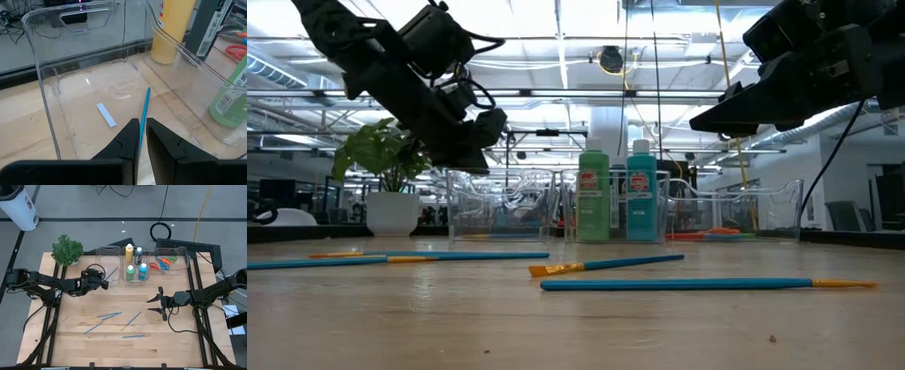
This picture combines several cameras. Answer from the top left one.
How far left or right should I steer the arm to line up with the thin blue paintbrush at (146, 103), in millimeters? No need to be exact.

Right: 21 mm.

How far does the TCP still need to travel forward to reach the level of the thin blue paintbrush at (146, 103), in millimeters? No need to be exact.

Roughly 143 mm.

